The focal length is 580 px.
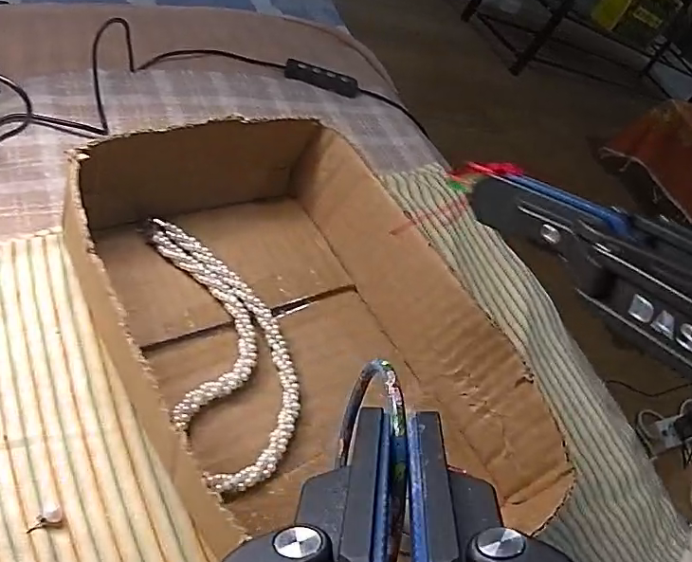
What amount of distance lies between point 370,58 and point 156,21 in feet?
0.786

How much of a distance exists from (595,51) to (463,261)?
242.5cm

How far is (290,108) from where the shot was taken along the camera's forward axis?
0.469m

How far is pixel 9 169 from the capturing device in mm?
311

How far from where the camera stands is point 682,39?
202.0 cm

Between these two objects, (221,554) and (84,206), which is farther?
(84,206)

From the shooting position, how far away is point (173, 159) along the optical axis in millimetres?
306

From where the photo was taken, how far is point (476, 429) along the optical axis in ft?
1.047

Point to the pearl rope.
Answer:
(249, 345)

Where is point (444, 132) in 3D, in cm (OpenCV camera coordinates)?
(22.1, -34.1, 129.2)

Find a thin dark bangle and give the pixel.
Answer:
[368,388]

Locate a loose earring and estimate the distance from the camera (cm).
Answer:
(47, 517), 20.8 cm

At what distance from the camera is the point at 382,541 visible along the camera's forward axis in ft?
0.270

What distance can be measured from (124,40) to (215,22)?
106 millimetres

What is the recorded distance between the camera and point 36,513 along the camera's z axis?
0.209 meters

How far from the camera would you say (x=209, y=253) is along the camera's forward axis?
1.038 feet

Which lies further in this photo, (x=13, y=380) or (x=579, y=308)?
(x=579, y=308)

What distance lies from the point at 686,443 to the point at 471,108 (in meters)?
0.962

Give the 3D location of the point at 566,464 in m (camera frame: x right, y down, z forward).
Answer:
(0.111, 0.094, 0.273)
